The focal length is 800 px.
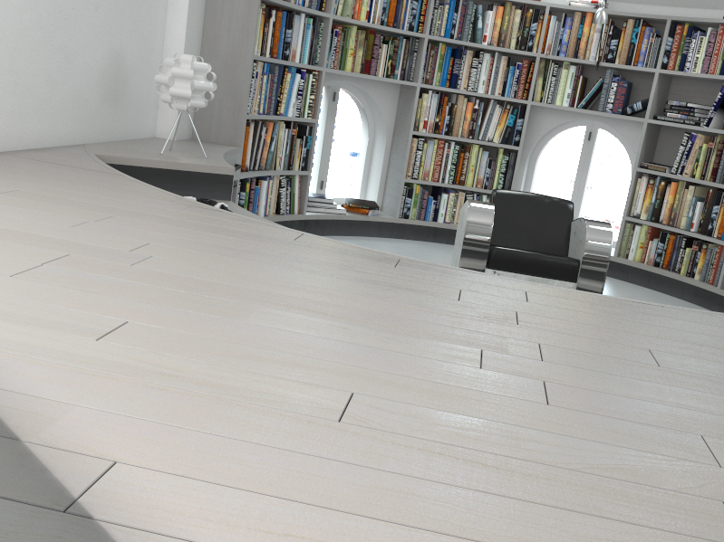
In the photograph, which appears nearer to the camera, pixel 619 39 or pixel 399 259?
pixel 399 259

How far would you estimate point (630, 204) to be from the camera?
6.37 meters

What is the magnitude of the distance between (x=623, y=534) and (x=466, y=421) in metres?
0.35

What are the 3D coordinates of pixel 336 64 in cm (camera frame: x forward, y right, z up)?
(607, -19, 156)

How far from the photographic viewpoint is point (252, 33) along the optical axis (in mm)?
5044

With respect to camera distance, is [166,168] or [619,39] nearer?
[166,168]

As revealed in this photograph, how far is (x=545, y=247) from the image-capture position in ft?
15.9

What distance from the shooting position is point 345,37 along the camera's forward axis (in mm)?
6071

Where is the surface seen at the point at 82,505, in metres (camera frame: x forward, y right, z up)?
(0.92, -0.32, -0.27)

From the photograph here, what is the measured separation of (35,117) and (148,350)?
8.61ft

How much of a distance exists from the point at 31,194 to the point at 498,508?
2.11 metres

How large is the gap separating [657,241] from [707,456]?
5237 mm

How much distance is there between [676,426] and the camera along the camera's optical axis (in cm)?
145

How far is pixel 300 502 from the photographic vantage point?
1.00 metres

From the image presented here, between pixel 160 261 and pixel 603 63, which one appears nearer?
pixel 160 261

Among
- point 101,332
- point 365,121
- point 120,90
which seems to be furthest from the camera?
point 365,121

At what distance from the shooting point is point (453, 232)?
6815 mm

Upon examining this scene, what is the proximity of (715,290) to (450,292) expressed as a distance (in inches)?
169

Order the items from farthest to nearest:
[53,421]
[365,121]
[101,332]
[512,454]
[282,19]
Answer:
[365,121], [282,19], [101,332], [512,454], [53,421]

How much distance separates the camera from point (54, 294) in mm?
1659

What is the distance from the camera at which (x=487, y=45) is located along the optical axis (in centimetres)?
647

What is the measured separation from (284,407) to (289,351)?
10.5 inches

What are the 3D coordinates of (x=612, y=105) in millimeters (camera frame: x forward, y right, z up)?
(6356, 1991, 1315)
